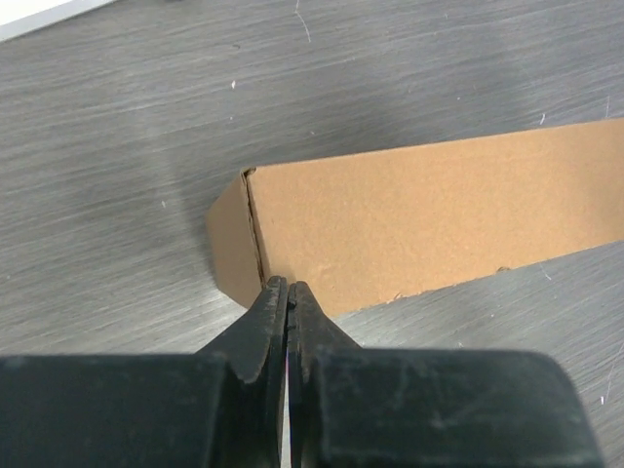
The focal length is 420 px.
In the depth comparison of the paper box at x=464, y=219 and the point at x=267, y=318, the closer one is the point at x=267, y=318.
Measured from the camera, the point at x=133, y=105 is 0.315m away.
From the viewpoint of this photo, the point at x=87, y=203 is 0.302m away.
